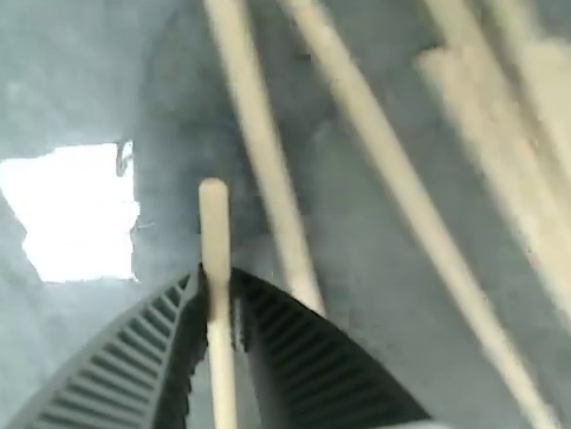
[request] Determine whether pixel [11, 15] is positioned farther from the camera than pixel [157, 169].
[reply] no
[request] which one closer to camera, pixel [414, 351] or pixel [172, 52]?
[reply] pixel [172, 52]
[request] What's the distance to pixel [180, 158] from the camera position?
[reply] 4.6 in
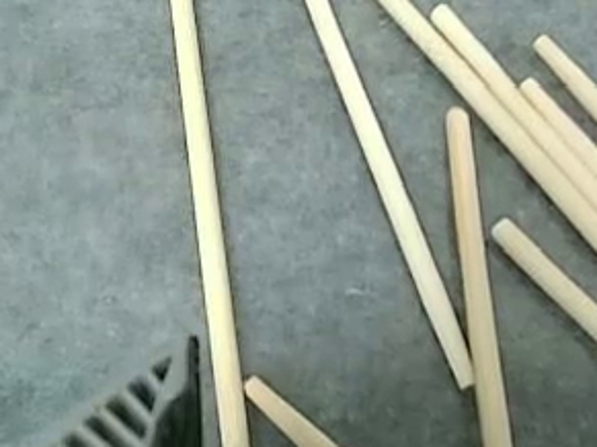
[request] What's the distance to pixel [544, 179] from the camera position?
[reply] 7.1 in
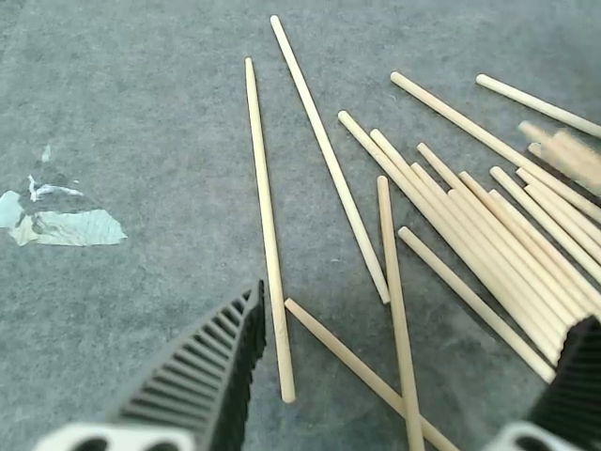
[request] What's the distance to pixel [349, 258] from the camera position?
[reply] 6.8 in
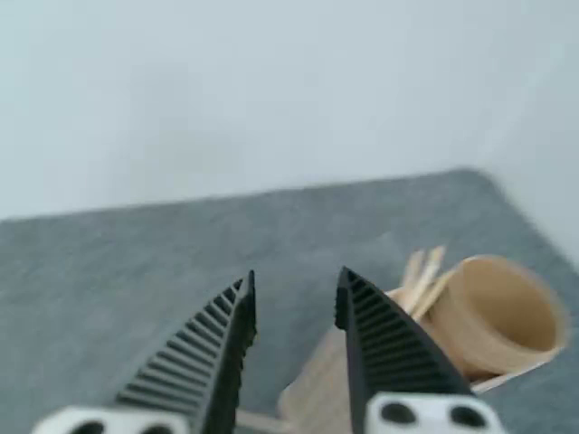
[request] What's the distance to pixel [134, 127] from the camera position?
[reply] 17.0 in
